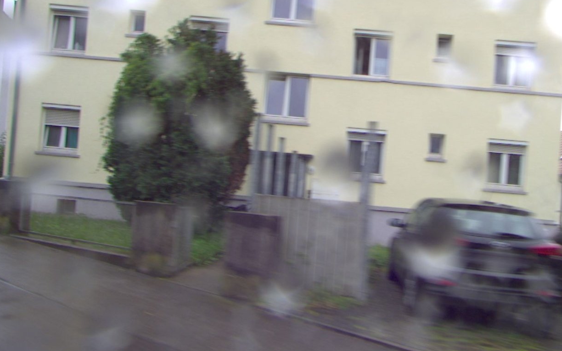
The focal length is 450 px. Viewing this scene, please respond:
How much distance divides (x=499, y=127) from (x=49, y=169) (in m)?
13.1

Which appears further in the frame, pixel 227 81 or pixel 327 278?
pixel 227 81

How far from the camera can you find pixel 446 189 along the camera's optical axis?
12558 mm

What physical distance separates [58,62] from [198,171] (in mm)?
7549

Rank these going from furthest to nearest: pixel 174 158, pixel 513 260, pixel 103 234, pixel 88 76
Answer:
pixel 88 76 > pixel 174 158 > pixel 103 234 > pixel 513 260

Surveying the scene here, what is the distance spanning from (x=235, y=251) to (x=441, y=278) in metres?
2.46

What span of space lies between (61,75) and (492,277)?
1356 cm

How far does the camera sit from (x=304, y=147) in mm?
13234

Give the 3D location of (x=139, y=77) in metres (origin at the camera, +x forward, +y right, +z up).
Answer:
(9.52, -2.71, 1.83)

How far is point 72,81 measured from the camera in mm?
14373

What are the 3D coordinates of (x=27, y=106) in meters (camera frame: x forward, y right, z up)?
(14.52, -7.24, 1.87)

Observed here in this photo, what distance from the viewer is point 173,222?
6.50 metres

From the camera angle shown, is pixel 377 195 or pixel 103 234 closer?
pixel 103 234

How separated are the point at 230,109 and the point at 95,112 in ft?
20.7

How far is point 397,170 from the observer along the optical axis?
42.0ft

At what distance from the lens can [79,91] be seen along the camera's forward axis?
14317 mm

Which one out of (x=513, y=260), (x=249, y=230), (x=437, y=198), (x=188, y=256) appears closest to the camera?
(x=513, y=260)

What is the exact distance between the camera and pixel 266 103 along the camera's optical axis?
13.7 meters

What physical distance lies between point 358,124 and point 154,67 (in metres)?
5.82

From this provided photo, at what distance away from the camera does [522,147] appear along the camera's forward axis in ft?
40.8

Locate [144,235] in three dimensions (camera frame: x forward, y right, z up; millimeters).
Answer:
(6573, -1858, -806)

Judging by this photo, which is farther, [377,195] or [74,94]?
[74,94]

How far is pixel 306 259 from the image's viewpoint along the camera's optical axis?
19.0 ft
